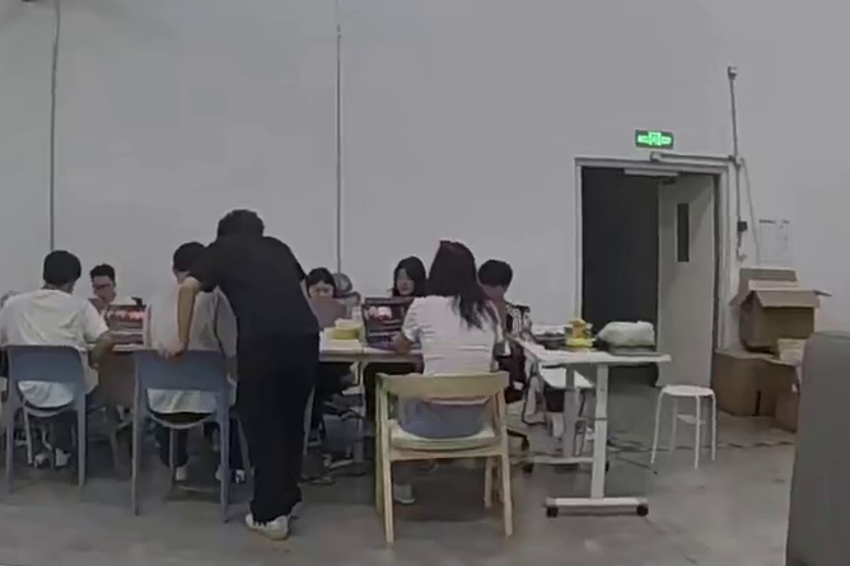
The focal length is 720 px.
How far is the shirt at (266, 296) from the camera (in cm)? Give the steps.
True size: about 54.3 cm
Endpoints: (223, 238), (296, 337)
Size in the image = sqrt((296 - 223)^2 + (337 - 238)^2) = 123 px
Distance = focal length * true size / size in the image = 720 * 54.3 / 123 = 317.9 cm
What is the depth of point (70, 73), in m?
5.857
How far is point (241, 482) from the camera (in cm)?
372.0
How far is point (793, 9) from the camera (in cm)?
578.9
